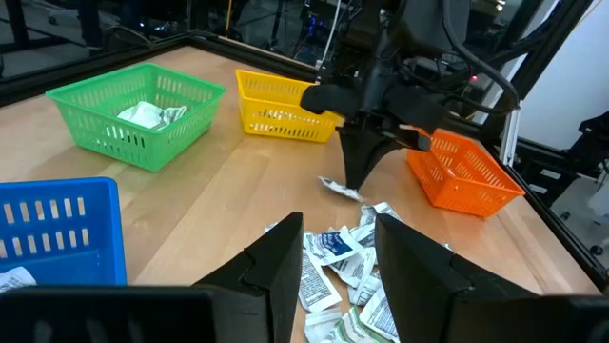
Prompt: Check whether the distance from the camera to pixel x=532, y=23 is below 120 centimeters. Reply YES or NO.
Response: YES

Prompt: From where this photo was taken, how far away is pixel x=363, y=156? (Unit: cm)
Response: Approx. 36.9 centimeters

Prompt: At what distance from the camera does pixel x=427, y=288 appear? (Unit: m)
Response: Approx. 0.066 meters

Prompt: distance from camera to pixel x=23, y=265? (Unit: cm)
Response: Approx. 20.0 centimeters

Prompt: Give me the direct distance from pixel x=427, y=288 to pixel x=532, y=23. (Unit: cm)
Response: Approx. 83.0 centimeters

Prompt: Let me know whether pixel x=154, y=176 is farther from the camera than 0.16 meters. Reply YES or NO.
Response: YES

